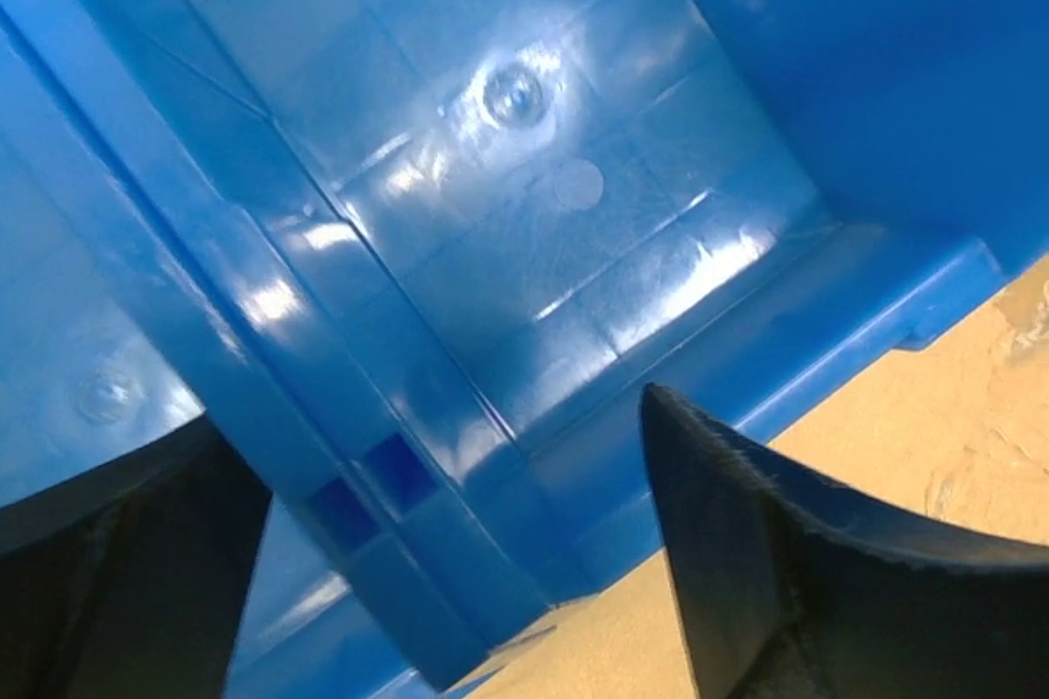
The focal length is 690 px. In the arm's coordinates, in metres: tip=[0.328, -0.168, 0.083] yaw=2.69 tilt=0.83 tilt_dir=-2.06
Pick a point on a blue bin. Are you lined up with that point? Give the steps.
Blue bin: pixel (438, 151)
Going straight down, the gripper lands at: (459, 364)
Error right in the image ≈ -0.006 m
Error up in the image ≈ 0.064 m
Image right, in the arm's axes = (cos(yaw), sin(yaw)) = (cos(2.69), sin(2.69)) = (-0.900, 0.436)
Image up, in the arm's axes = (-sin(yaw), cos(yaw)) = (-0.436, -0.900)
Move = error right × image right + error up × image up = -0.006 × (-0.900, 0.436) + 0.064 × (-0.436, -0.900) = (-0.023, -0.060) m
Target = tip + move = (0.328, -0.168) + (-0.023, -0.060) = (0.305, -0.228) m
Length of the move = √((-0.023)² + (-0.060)²) = 0.064 m
Lined up (within 0.02 m)? 0.064 ≥ 0.02, so no
